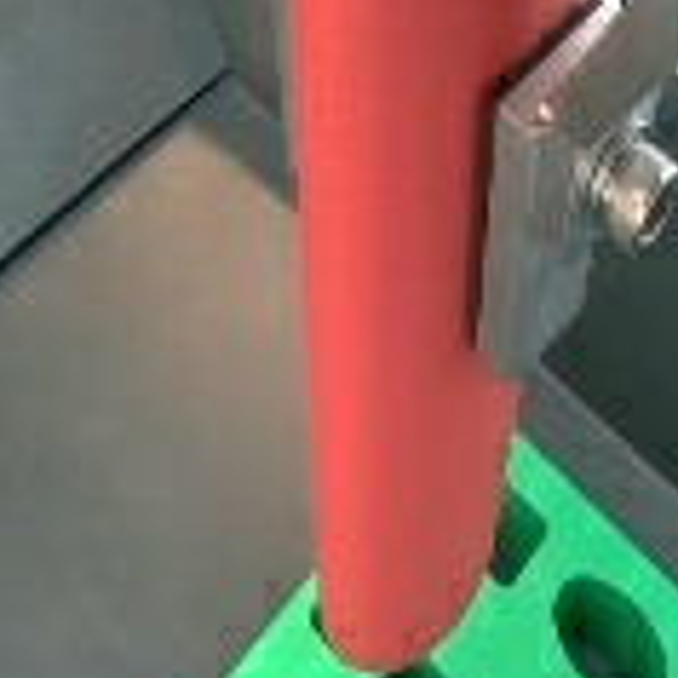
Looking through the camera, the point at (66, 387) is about 51.5 cm away.
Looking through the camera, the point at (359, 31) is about 11.5 cm away.
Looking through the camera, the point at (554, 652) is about 38.6 cm away.
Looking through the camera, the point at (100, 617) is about 45.2 cm away.
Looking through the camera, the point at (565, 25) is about 12.2 cm away.
